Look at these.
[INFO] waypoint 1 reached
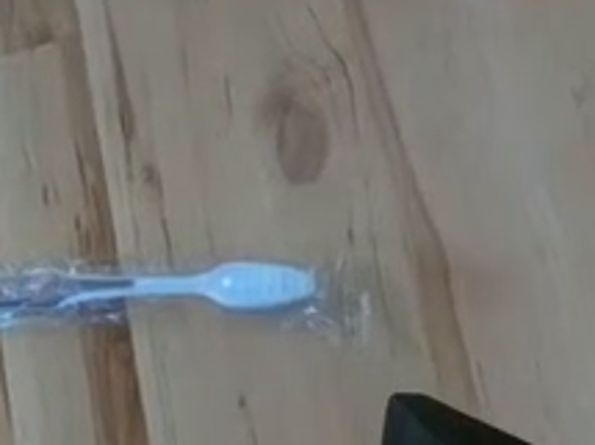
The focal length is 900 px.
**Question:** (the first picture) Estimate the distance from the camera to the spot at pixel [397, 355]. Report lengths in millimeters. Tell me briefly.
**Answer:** I'd estimate 276 millimetres.

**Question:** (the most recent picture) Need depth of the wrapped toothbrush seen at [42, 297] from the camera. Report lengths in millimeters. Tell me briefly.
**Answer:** Depth: 285 millimetres.

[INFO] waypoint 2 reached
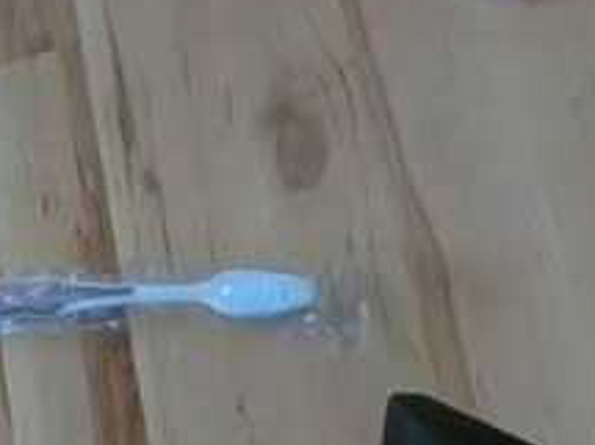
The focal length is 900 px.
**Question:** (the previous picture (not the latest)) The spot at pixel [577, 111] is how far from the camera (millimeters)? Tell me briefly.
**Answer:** Maybe 295 millimetres.

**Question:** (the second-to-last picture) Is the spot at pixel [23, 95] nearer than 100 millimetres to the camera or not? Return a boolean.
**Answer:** False

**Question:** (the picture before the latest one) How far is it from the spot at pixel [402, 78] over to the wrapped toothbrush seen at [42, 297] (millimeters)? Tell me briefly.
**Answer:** Looks like 135 millimetres.

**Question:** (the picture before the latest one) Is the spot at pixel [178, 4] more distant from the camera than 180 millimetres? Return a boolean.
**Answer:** True

